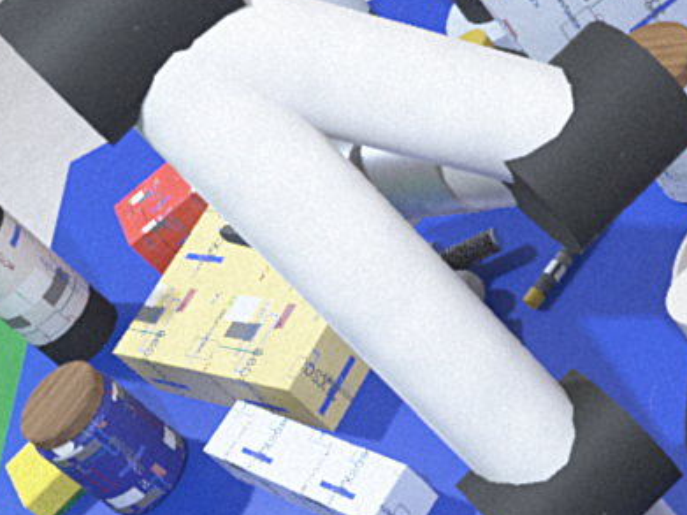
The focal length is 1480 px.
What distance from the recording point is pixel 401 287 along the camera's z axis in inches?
24.56

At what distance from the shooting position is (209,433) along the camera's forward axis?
118.2 cm

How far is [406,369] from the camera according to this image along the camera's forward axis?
0.638 meters

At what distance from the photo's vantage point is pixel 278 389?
1073mm

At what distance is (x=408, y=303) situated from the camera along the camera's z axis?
62.6 centimetres

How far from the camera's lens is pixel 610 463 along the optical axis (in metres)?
0.655

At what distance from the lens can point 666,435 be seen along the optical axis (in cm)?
91.3

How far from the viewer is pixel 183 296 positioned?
1.217 meters

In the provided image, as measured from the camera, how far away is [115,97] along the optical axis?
1.902 ft
